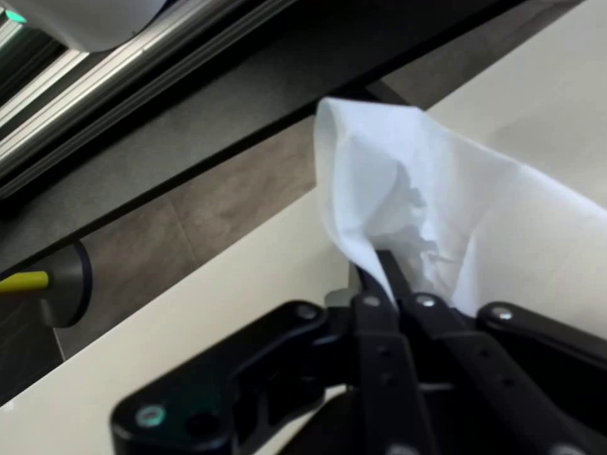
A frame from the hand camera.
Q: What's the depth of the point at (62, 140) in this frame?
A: Approximately 12.5 inches.
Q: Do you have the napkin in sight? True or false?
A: True.
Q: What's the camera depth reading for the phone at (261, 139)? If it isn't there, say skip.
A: skip
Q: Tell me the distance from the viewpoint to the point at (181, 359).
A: Roughly 9.2 inches from the viewpoint.
